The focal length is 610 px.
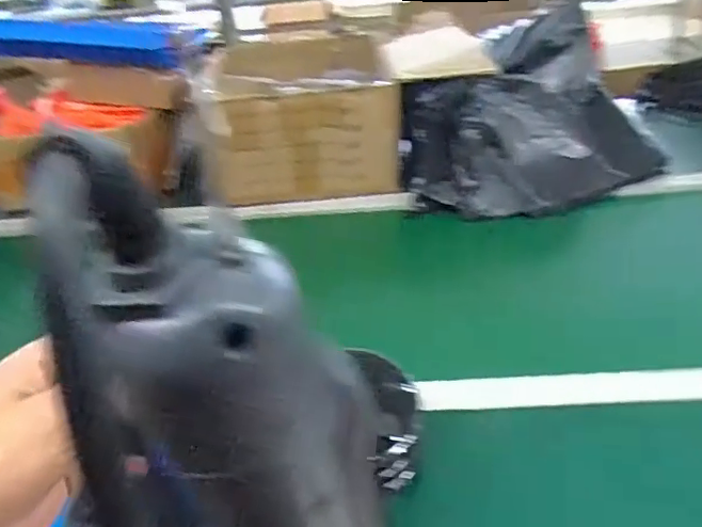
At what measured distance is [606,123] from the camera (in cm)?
95.0

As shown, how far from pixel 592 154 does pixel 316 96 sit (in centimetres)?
42.3

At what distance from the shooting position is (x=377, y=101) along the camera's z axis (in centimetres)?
88.1

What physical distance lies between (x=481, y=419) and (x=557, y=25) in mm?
708

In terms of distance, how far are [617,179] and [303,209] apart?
476 mm

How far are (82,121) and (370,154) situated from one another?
51.7 cm

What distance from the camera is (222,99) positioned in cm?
86.7

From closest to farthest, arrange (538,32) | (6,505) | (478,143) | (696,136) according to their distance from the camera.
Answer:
1. (6,505)
2. (478,143)
3. (538,32)
4. (696,136)

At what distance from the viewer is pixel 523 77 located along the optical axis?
95.5cm

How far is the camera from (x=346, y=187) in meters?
0.925

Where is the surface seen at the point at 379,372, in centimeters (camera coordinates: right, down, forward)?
(2.2, 8.4, 47.2)

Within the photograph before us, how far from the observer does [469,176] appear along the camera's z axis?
2.892 ft

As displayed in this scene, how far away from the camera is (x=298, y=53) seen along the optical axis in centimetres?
121.5

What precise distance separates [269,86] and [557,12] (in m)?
0.460

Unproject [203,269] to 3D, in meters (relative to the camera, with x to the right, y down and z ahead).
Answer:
(-0.025, 0.001, 0.102)

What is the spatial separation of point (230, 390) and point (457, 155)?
810 millimetres

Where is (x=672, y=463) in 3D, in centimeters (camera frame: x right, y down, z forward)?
(24.6, 15.3, 47.0)

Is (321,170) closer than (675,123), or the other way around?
(321,170)

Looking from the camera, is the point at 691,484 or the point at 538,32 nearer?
the point at 691,484

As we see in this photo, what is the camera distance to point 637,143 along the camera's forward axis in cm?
92.3

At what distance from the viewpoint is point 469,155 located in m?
0.867

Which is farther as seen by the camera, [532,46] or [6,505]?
[532,46]

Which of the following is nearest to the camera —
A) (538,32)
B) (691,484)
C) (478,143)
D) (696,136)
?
(691,484)
